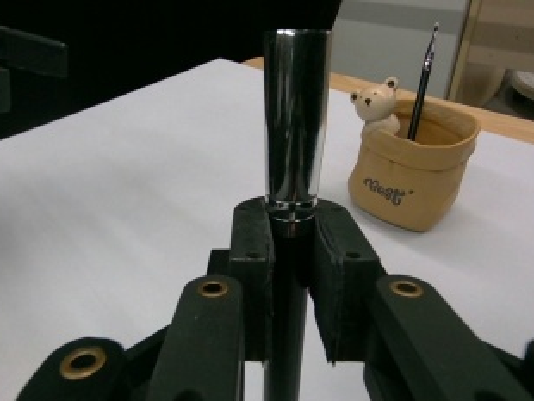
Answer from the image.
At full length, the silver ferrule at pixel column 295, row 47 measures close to 38 millimeters.
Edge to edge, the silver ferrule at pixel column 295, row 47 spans 11 millimeters.
